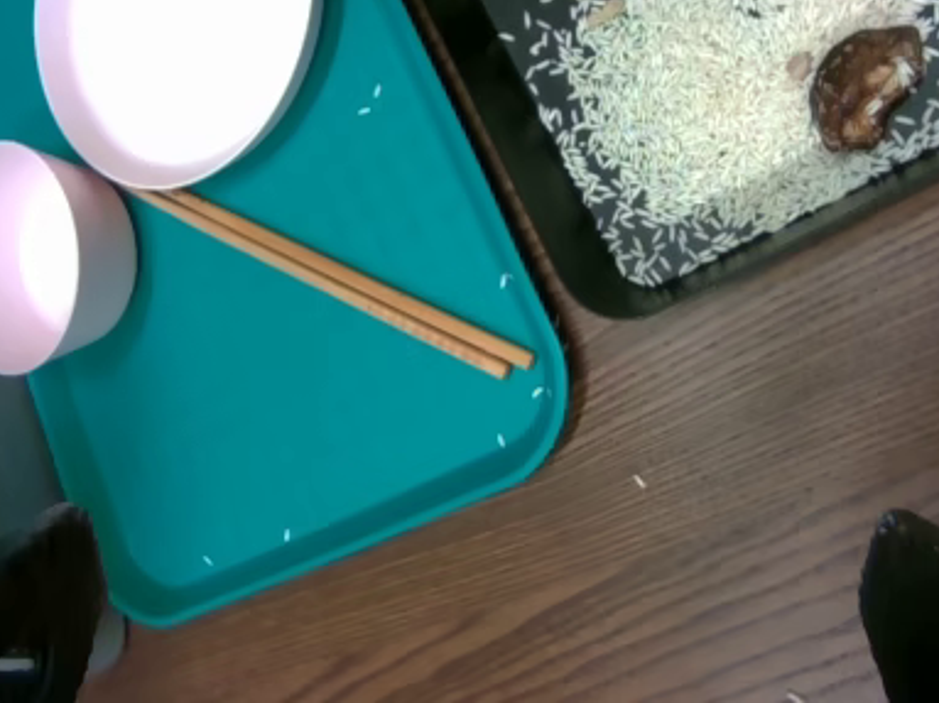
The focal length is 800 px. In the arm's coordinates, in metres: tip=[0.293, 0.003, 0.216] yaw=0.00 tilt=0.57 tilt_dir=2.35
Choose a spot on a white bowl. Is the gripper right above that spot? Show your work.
White bowl: pixel (35, 241)
Going straight down, the gripper lands at: (727, 336)
Offset right in the image: about -0.371 m
Offset up in the image: about 0.031 m
Image right, in the arm's axes = (cos(yaw), sin(yaw)) = (cos(0.00), sin(0.00)) = (1.000, 0.000)
Image up, in the arm's axes = (-sin(yaw), cos(yaw)) = (0.000, 1.000)
Move = offset right * image right + offset up * image up = -0.371 * (1.000, 0.000) + 0.031 * (0.000, 1.000) = (-0.371, 0.031) m
New position = tip + move = (0.293, 0.003) + (-0.371, 0.031) = (-0.078, 0.034) m
Distance to move = sqrt((-0.371)^2 + 0.031^2) = 0.372 m
Lined up (within 0.02 m)? 0.372 >= 0.02, so no
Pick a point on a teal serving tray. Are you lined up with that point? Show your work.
Teal serving tray: pixel (270, 432)
Going straight down, the gripper lands at: (727, 336)
Offset right in the image: about -0.215 m
Offset up in the image: about -0.061 m
Image right, in the arm's axes = (cos(yaw), sin(yaw)) = (cos(0.00), sin(0.00)) = (1.000, 0.000)
Image up, in the arm's axes = (-sin(yaw), cos(yaw)) = (0.000, 1.000)
Move = offset right * image right + offset up * image up = -0.215 * (1.000, 0.000) + (-0.061) * (0.000, 1.000) = (-0.215, -0.061) m
New position = tip + move = (0.293, 0.003) + (-0.215, -0.061) = (0.078, -0.058) m
Distance to move = sqrt((-0.215)^2 + (-0.061)^2) = 0.223 m
Lined up (within 0.02 m)? 0.223 >= 0.02, so no
